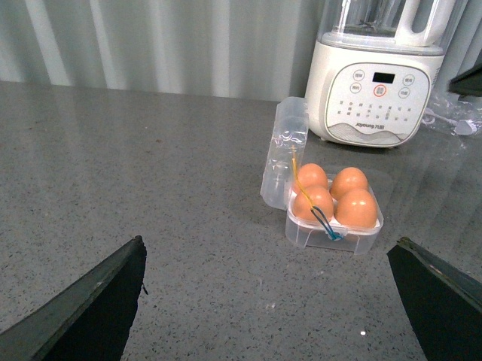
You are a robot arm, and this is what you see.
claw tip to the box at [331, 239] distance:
8.8in
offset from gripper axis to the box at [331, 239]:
3.3in to the right, then 5.2in down
